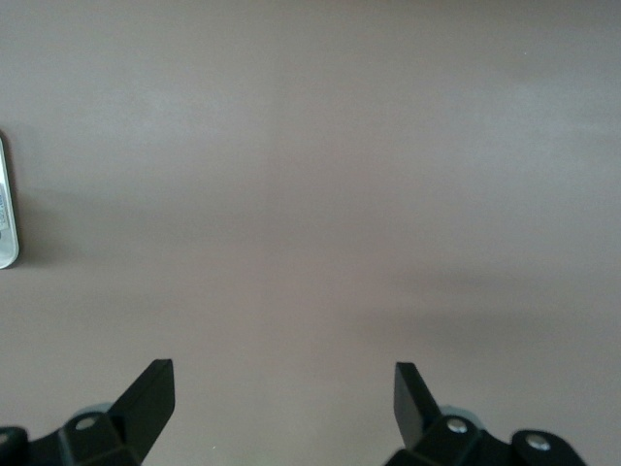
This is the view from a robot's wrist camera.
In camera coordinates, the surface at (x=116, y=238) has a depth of 22.7in.
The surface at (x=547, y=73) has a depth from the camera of 21.0in.
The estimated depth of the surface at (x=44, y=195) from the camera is 22.2in.
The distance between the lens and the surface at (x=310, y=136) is 21.6in.
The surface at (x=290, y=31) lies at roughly 20.6in from the camera.
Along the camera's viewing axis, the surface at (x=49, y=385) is 24.4in out.
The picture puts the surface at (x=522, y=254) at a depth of 22.7in.
